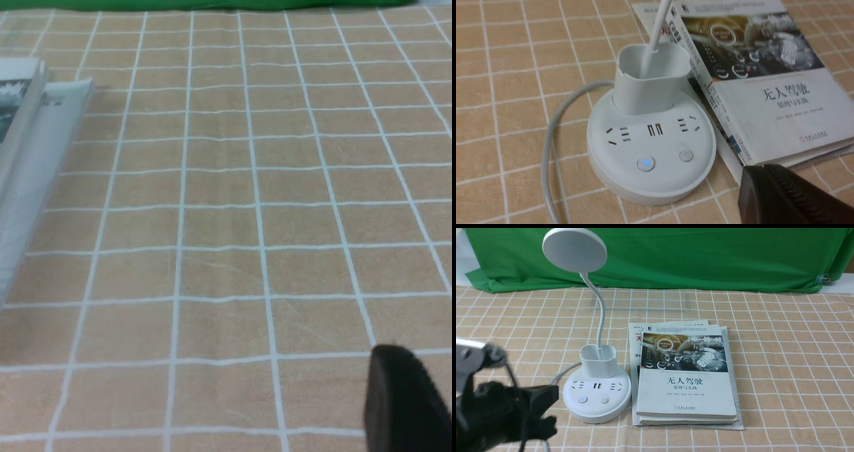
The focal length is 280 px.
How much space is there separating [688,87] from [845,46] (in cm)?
33.0

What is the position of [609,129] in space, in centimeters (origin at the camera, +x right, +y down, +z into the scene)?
(-4.7, 1.4, 28.2)

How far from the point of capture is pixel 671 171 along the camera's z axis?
26.9 centimetres

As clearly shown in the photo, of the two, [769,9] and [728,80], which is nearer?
[728,80]

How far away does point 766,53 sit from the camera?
396 millimetres

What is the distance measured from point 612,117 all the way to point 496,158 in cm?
11.9

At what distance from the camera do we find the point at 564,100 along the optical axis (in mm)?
325

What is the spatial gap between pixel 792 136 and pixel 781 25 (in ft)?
0.688

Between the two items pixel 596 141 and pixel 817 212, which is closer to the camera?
pixel 817 212

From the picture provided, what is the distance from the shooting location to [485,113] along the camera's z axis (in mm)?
298

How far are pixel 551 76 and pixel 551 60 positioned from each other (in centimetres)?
2.6

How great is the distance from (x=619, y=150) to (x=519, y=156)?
4.00 inches

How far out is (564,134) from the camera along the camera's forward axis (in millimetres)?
303

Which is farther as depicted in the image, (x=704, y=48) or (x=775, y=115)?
(x=704, y=48)

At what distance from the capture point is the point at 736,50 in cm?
38.2

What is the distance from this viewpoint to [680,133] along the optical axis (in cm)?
29.6

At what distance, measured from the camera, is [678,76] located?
263mm

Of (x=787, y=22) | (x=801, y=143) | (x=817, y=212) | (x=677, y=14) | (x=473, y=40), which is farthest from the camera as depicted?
(x=787, y=22)

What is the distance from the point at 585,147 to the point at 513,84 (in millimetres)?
114

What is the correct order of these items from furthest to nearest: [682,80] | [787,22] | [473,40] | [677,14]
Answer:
1. [787,22]
2. [677,14]
3. [473,40]
4. [682,80]

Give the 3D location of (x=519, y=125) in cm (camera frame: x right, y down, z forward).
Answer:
(-14.4, 1.1, 29.8)

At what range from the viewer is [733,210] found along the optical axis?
0.292 metres

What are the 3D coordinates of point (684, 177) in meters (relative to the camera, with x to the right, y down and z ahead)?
(0.027, 0.059, 0.270)
